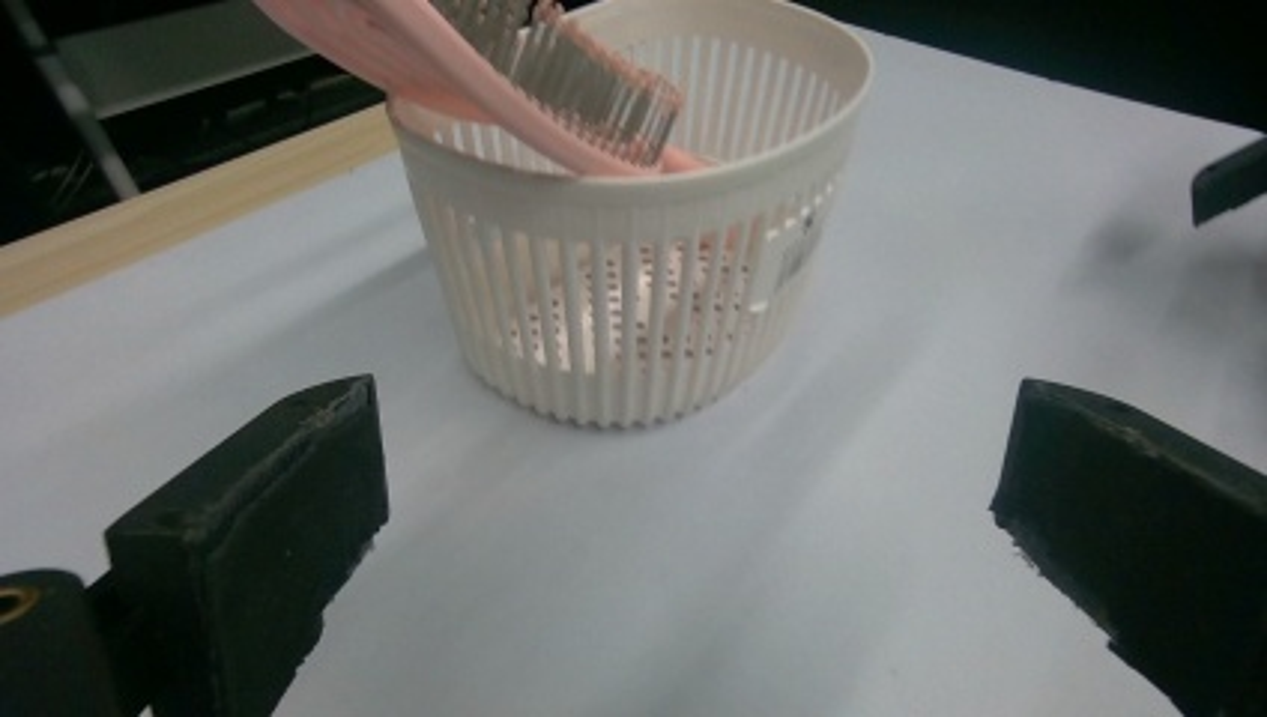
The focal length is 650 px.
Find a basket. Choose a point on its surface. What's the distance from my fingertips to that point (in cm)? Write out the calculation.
Where the fingertips would meet: pixel (689, 401), depth ≈ 11.4 cm
Basket: pixel (623, 282), depth ≈ 17.3 cm
Ahead = object depth - fingertip depth = 17.3 - 11.4 = 5.9 cm
Right of the fingertips ≈ -1.2 cm
Down from the fingertips ≈ -2.8 cm
Total distance = √(ahead² + right² + down²) = √(5.9² + (-1.2)² + (-2.8)²) = 6.6 cm
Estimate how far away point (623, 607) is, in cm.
18.6
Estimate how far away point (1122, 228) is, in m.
0.326
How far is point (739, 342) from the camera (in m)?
0.215
